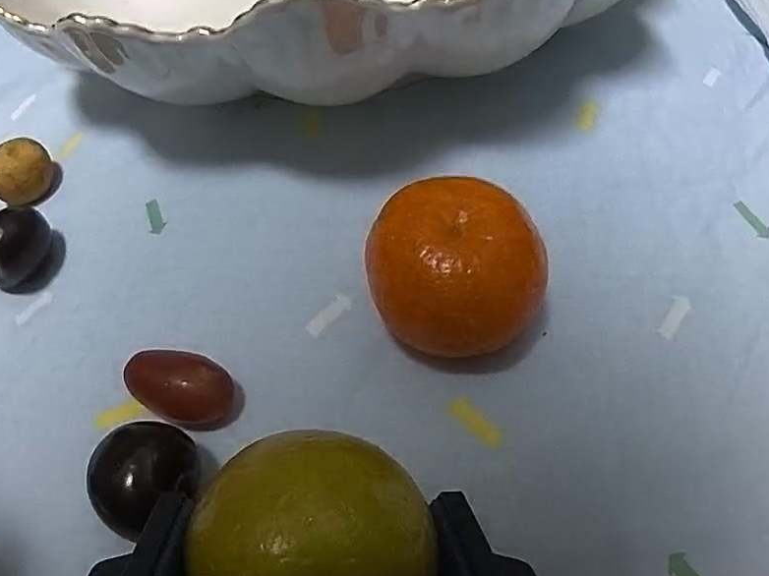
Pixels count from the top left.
Prompt: Can you tell how far the red oval grape is from the camera in centimeters? Number only.
Response: 14.7

Prompt: Can you tell me whether the dark round plum or the large yellow-green citrus fruit is closer to the camera?
Response: large yellow-green citrus fruit

Prompt: Determine whether the bright orange mandarin is narrower than 8 cm. Write 1 for yes and 0 for no.
Response: 1

